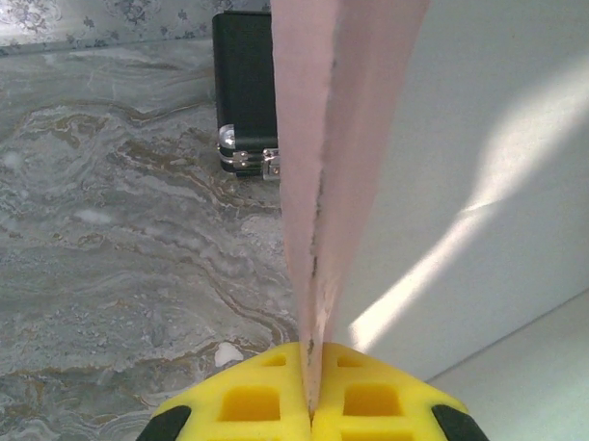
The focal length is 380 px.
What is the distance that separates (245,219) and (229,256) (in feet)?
0.139

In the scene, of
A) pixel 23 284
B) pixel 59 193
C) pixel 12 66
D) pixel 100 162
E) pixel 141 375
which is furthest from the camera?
pixel 12 66

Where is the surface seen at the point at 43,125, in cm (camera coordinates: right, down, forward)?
(-26.5, -10.0, 40.4)

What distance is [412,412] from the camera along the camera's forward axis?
6.0 centimetres

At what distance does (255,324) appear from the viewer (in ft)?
1.028

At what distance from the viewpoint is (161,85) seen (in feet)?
1.494

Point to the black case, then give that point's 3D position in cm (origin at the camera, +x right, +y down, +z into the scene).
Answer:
[243, 90], at (-4.9, -12.6, 36.7)

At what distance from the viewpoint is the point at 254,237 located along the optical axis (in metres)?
0.357

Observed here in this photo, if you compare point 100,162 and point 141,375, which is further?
point 100,162

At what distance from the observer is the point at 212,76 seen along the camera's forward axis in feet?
1.550

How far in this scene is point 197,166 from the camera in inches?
15.57

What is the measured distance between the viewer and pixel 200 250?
344 millimetres

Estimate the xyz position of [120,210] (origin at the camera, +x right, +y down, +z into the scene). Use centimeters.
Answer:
(-16.4, -0.9, 35.8)

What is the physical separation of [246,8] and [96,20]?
0.635 feet

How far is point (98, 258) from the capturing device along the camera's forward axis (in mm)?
330

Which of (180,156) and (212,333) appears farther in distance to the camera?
(180,156)

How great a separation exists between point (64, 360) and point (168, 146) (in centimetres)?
22.3

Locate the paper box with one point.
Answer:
(308, 138)
